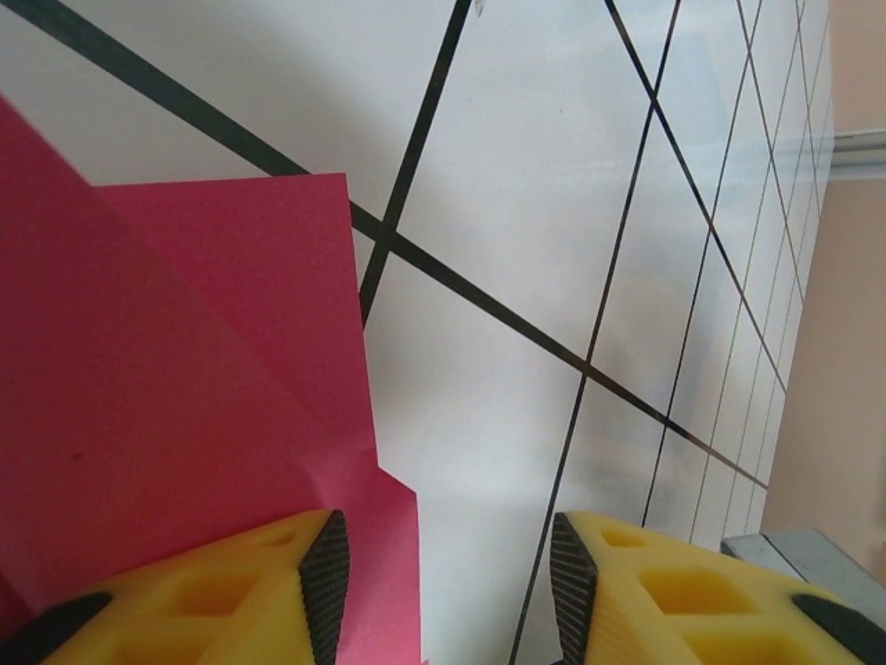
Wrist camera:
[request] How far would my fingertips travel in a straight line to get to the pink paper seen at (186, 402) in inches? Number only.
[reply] 1.9
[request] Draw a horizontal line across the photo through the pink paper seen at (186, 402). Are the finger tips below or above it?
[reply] below
